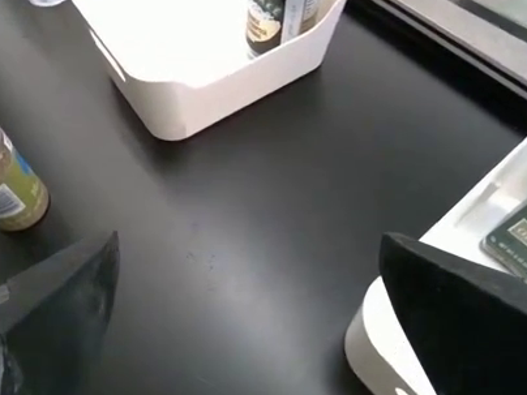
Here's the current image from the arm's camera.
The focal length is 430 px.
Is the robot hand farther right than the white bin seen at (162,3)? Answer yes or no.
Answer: yes
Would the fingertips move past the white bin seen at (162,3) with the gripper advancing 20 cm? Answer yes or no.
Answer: no
